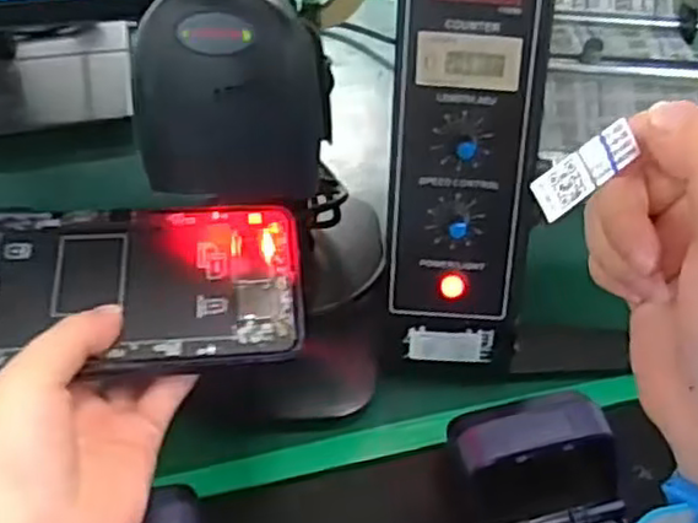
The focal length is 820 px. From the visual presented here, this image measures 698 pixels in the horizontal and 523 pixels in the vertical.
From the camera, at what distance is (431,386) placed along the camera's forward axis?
0.46 meters

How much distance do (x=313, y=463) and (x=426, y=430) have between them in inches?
2.48

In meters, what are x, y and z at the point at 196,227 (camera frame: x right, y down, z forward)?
(-0.064, -0.014, 0.366)

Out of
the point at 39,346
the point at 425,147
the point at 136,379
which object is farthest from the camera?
the point at 425,147

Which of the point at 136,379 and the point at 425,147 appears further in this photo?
the point at 425,147

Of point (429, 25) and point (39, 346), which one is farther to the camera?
point (429, 25)

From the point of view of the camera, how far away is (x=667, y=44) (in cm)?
43.0

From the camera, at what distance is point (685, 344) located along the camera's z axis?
22.9 centimetres

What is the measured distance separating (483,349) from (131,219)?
19.6cm

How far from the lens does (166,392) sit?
337 mm

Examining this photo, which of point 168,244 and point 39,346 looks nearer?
point 39,346

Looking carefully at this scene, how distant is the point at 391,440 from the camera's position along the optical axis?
445mm

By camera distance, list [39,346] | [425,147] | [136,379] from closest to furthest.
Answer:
[39,346] → [136,379] → [425,147]

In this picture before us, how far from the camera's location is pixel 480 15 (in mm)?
373

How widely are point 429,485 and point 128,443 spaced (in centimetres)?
17.2

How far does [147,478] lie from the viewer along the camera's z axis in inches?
12.28

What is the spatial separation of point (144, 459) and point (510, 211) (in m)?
0.21

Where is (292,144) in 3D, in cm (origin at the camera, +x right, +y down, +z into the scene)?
(-2.0, -4.5, 32.2)

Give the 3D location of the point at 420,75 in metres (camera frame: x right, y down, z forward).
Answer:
(0.035, -0.087, 0.383)

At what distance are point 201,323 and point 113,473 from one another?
6.6 centimetres

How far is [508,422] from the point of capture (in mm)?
410

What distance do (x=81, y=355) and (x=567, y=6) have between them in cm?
31.8

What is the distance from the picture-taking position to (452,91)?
0.39 meters
